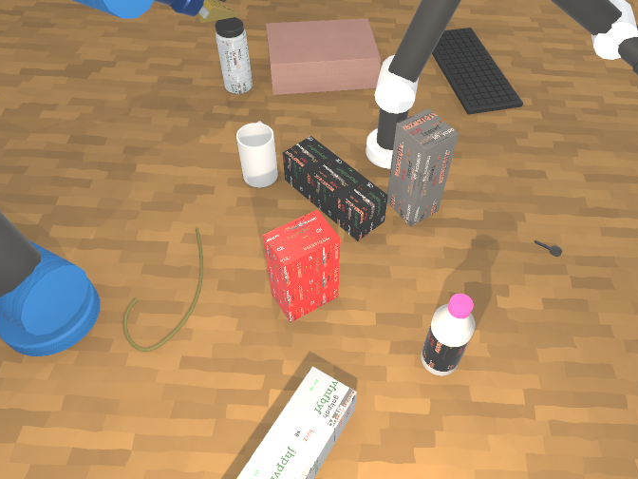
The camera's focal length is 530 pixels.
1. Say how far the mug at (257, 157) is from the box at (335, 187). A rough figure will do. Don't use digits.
Fifteen centimetres.
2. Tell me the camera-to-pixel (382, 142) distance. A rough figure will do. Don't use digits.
One hundred one centimetres.
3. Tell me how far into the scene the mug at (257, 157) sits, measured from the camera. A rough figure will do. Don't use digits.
Ninety-four centimetres.
